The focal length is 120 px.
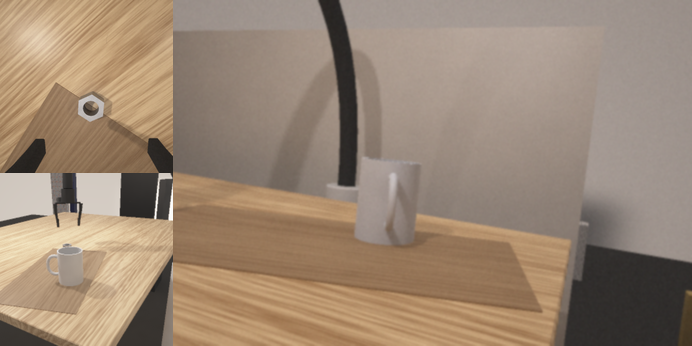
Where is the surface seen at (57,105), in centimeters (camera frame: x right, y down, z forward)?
(-4.8, 3.2, 21.5)

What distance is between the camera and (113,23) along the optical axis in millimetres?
179

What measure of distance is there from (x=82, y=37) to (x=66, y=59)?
41 mm

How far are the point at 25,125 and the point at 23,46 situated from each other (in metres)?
0.137

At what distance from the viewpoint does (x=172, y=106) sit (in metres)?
0.194

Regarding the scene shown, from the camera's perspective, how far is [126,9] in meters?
0.173

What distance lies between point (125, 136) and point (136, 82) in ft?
0.321

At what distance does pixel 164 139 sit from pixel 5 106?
285mm

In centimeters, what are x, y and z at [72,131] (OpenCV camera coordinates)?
(-2.4, 8.0, 22.2)

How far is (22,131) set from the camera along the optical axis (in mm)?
236

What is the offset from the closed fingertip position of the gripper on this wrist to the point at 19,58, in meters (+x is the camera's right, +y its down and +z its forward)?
(-0.114, -0.096, 0.102)

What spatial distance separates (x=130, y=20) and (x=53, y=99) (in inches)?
6.78

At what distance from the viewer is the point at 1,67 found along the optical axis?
21.4 centimetres

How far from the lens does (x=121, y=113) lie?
207mm

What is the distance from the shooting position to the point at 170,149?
21.1cm

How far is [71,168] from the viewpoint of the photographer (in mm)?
240

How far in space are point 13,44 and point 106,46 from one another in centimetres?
14.4

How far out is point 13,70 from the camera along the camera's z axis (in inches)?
8.36

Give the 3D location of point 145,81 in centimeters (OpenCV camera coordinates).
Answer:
(9.5, -0.8, 19.1)
